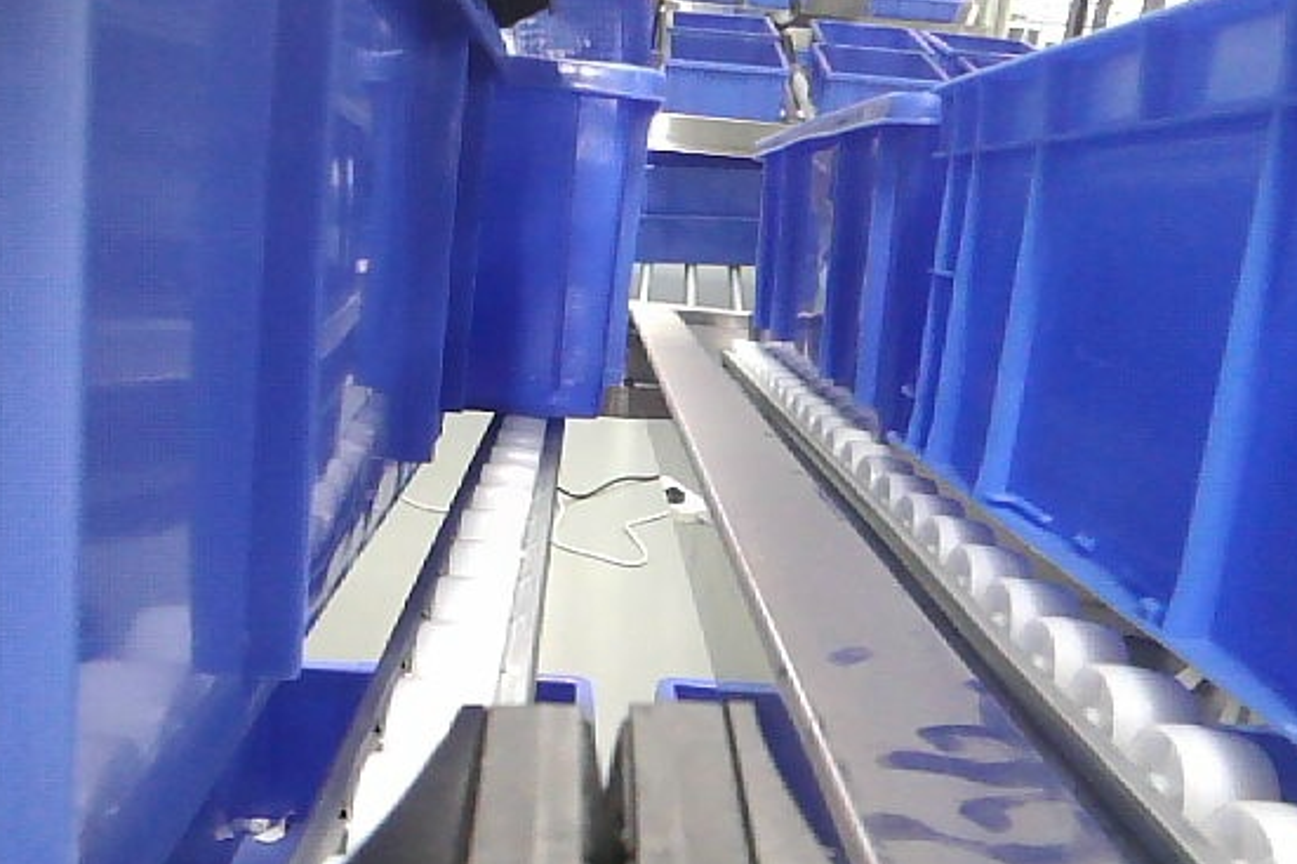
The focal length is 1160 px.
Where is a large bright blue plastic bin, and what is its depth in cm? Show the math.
Pixel: (853, 198)
Edge pixels: (850, 110), (854, 392)
Apparent size = √((854 − 850)² + (392 − 110)²) = 282 px
Real size ≈ 15.3 cm
Distance = focal length × real size / apparent size = 1160 × 15.3 / 282 = 62.9 cm
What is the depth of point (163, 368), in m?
0.181
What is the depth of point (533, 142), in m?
0.566
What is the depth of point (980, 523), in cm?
46.3
